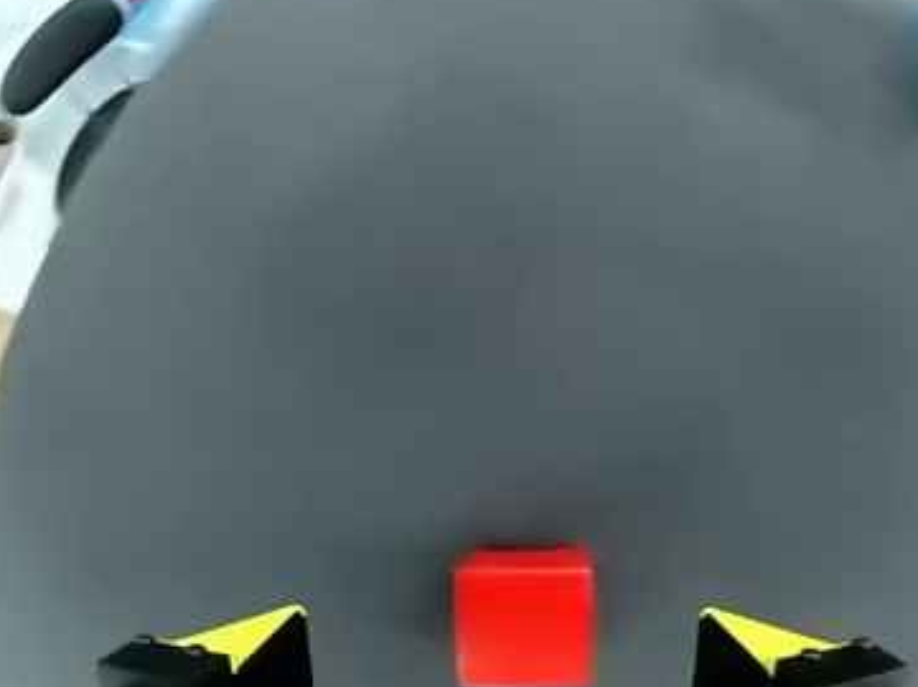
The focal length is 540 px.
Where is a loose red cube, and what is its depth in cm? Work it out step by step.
Location: (525, 614)
Edges: (453, 618), (593, 618)
Span in pixels = 593 - 453 = 140 px
Actual span ~ 3.1 cm
Distance = focal length * actual span / span in pixels = 540 * 3.1 / 140 = 12.0 cm
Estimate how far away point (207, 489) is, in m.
0.16
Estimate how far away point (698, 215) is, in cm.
14.9
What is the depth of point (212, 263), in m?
0.17
